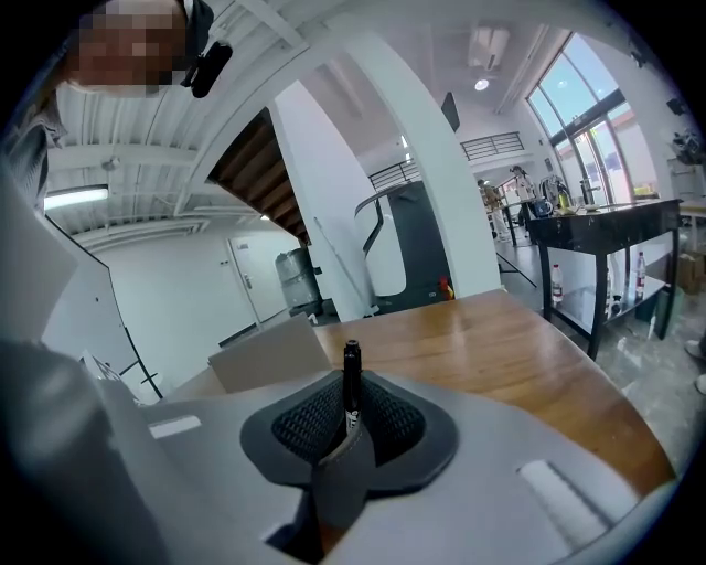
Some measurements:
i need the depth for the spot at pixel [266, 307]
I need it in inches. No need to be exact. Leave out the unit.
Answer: 136
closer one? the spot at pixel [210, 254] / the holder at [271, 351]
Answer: holder at [271, 351]
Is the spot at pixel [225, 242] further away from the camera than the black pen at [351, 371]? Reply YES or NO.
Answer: YES
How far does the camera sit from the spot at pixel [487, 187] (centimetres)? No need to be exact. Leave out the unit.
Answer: 307
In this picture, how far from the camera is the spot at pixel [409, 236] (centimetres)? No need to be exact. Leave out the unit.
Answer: 110
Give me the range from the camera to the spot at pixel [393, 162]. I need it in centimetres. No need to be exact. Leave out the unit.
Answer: 409
